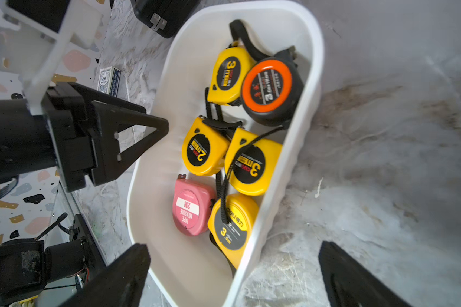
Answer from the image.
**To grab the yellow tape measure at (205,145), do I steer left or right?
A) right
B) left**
B)

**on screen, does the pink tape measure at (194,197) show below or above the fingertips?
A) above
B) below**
A)

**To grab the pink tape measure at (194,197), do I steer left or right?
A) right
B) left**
B)

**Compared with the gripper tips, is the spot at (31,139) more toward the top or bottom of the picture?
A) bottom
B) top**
B)

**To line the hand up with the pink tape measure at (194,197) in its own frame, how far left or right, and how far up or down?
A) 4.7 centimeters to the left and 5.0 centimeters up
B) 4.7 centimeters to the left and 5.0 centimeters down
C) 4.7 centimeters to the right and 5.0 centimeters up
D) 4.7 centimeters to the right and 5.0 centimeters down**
B)

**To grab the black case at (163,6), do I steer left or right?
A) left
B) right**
A)

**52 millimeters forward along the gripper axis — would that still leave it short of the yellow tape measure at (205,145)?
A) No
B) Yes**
B)

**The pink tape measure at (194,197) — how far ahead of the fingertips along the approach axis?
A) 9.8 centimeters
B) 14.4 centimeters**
A)

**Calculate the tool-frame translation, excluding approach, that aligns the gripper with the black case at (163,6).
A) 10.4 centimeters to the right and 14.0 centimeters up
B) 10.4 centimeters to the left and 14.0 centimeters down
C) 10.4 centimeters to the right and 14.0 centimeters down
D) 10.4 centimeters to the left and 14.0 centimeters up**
D)

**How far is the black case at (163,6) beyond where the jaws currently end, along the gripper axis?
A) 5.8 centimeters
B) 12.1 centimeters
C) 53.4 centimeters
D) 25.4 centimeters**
D)

